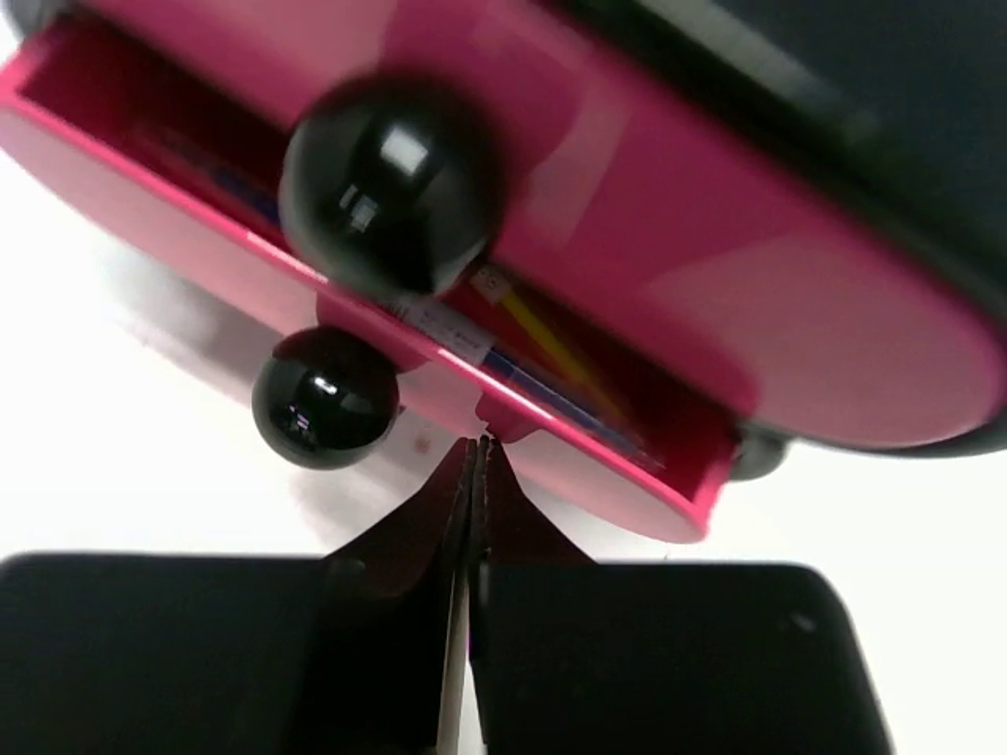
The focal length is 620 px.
| required jaw opening for the knob at <326, 389> | 3.1 cm |
| the knob at <326, 389> camera distance | 13.4 cm |
